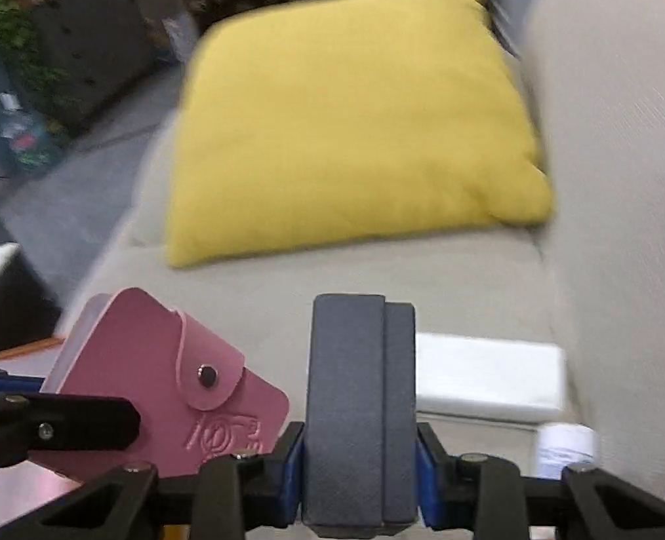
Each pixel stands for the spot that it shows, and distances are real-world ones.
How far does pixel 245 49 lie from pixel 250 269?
0.932ft

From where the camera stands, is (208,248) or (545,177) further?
(208,248)

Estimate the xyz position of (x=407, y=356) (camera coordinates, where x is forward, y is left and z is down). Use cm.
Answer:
(14.1, -2.2, 2.5)

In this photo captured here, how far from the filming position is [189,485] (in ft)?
0.29

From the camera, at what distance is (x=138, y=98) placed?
3.20 m

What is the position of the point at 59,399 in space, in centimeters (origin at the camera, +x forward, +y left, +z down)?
(17.1, 11.0, 4.8)

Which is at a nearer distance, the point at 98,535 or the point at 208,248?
the point at 98,535

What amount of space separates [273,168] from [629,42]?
1.176ft

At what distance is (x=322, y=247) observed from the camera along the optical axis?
1.727 feet

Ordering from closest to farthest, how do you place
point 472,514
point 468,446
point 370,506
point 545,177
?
point 472,514
point 370,506
point 468,446
point 545,177

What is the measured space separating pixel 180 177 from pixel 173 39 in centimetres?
343.5

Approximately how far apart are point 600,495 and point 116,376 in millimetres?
185

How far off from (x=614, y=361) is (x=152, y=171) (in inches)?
27.42

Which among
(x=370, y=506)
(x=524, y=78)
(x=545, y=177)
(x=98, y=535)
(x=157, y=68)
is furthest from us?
(x=157, y=68)

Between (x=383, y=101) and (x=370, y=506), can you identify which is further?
(x=383, y=101)

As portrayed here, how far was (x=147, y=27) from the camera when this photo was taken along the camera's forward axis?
128.07 inches

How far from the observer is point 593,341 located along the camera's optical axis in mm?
292

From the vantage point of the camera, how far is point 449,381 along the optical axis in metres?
0.32

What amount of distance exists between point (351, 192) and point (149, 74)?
3640 mm

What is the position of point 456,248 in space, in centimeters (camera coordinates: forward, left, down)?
(46.7, -11.9, -2.2)

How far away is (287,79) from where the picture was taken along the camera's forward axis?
1.744 feet

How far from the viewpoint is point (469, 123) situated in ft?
1.47

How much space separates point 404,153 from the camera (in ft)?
1.52
